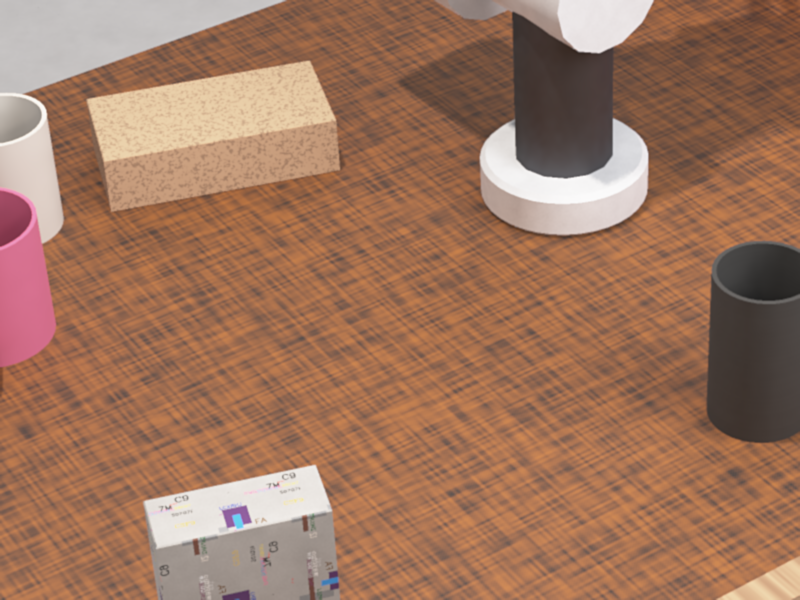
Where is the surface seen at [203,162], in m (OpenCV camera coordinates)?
(-0.146, -0.102, 1.734)

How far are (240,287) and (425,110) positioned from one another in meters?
0.26

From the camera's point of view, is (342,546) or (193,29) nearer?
(342,546)

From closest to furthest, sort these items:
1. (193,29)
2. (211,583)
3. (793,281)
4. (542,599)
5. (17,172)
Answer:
1. (211,583)
2. (542,599)
3. (793,281)
4. (17,172)
5. (193,29)

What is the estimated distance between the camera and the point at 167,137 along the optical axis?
5.685ft

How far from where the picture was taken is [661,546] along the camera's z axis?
4.664 feet

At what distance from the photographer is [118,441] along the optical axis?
1.53 m

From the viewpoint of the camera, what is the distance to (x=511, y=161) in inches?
67.11

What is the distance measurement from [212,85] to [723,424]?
1.694ft

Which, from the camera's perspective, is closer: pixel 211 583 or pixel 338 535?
pixel 211 583

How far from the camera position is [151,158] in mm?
1721

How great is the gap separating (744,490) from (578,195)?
0.974 ft

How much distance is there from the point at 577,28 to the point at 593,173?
0.461 feet

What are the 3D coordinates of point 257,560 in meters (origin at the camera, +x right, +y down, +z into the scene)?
(-0.075, 0.137, 1.225)

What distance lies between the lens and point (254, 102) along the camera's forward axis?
1766 mm

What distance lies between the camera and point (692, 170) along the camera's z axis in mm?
1746

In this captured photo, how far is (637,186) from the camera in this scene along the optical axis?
5.543 ft
